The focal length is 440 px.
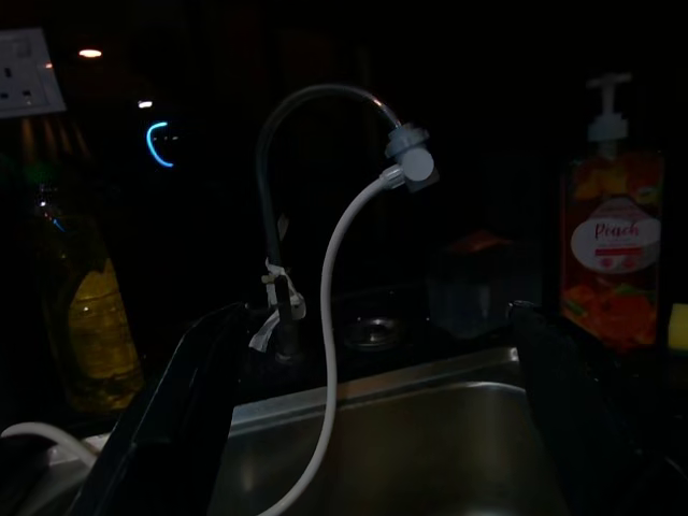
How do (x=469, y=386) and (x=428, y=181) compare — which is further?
(x=469, y=386)

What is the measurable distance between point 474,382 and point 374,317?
0.463 feet

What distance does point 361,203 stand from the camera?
38.8 centimetres

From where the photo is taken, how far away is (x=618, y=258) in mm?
415

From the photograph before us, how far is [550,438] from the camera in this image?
83 millimetres

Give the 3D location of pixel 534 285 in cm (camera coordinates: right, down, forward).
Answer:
(23.0, 4.4, 51.9)

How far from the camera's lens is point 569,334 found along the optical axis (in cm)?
8.2

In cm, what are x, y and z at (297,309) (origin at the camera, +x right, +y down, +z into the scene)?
(-4.7, 6.2, 45.1)

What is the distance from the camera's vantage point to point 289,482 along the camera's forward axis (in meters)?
0.458

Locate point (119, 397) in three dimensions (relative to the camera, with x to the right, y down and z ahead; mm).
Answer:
(-236, 158, 461)

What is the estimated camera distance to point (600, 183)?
0.407 meters

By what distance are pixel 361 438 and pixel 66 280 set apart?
0.347m

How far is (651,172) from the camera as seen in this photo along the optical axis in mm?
393

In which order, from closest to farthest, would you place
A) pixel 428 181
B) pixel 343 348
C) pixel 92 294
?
pixel 428 181, pixel 92 294, pixel 343 348

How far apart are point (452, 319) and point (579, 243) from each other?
16.6 centimetres

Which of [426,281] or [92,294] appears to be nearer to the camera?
[92,294]

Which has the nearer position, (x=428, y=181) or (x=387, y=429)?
(x=428, y=181)

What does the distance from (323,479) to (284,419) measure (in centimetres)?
7.9

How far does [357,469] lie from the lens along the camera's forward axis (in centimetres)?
46.9

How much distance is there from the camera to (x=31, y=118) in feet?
1.471

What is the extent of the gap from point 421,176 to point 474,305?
0.679 ft

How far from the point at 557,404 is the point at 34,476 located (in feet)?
1.597

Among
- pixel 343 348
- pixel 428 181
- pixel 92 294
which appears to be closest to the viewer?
pixel 428 181
